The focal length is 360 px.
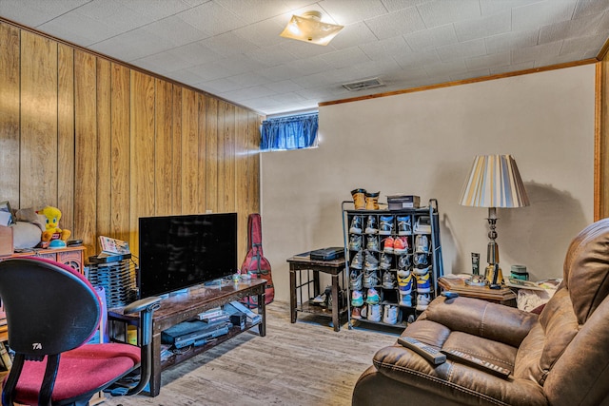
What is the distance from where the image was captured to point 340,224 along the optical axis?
408 centimetres

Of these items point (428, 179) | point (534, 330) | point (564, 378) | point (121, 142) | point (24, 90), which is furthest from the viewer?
point (428, 179)

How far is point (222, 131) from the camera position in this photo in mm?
4055

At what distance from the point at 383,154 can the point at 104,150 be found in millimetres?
2669

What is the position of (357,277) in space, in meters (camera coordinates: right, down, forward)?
(0.51, 0.72, 3.45)

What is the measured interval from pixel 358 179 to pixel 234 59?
1.83m

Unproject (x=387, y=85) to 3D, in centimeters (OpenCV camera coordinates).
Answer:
(84, -119, 361)

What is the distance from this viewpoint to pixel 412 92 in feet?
12.2

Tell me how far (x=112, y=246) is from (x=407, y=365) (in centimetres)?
226

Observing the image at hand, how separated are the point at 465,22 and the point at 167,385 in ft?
10.4

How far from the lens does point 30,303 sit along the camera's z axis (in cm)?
125

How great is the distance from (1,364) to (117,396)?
26.4 inches

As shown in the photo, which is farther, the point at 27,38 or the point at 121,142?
the point at 121,142

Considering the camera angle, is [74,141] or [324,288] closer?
[74,141]

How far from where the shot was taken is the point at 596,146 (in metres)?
2.99

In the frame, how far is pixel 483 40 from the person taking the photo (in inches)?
104

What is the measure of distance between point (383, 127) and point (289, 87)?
109cm

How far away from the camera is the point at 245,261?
14.0 feet

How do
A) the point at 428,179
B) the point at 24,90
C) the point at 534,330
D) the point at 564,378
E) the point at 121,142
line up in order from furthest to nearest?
the point at 428,179
the point at 121,142
the point at 24,90
the point at 534,330
the point at 564,378

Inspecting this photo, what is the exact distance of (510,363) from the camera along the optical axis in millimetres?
1727

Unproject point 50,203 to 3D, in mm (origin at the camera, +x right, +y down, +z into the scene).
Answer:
(-1807, 7, 2541)

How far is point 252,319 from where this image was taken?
3291mm
